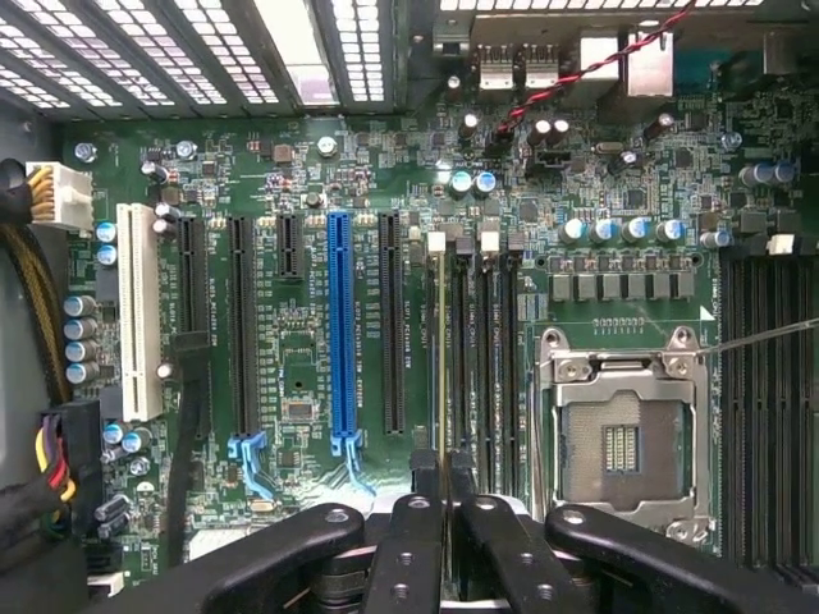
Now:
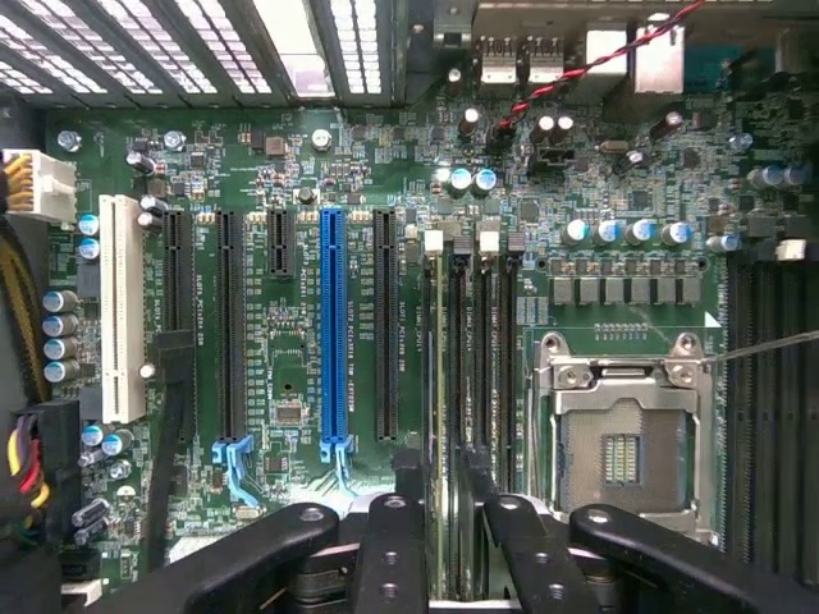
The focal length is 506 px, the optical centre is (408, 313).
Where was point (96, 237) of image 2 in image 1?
[114, 244]
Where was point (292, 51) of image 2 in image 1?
[298, 62]
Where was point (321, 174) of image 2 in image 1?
[327, 179]
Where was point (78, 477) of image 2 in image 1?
[100, 474]
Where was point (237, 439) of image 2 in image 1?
[251, 435]
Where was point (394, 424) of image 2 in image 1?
[402, 418]
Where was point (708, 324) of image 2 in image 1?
[703, 317]
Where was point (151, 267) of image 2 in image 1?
[166, 272]
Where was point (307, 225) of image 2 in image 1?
[315, 229]
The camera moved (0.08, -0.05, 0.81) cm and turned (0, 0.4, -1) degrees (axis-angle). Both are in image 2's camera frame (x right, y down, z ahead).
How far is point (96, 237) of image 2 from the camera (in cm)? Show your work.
Same point in image 1: (114, 244)
Lens distortion: small
With the camera's turn undone = (114, 244) rotated by (0, -0.4, 1) degrees = (111, 239)
Parallax in x = 111 - 96 = 15 px
Pixels from centre = 111 - 408 = -297 px
Depth = (focal length * move right - pixels from centre * move ahead) / parallax = (506 * 0.08 - (-297) * 0.81) / 15 = (40.48 - (-240.57)) / 15 = 281.05 / 15 = 18.7 cm
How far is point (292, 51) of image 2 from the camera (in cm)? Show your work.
Same point in image 1: (298, 62)
Lens distortion: small
With the camera's turn undone = (298, 62) rotated by (0, -0.4, 1) degrees = (299, 60)
Parallax in y = 60 - 51 = 9 px, too small to triangulate
Depth: about 16.1 cm
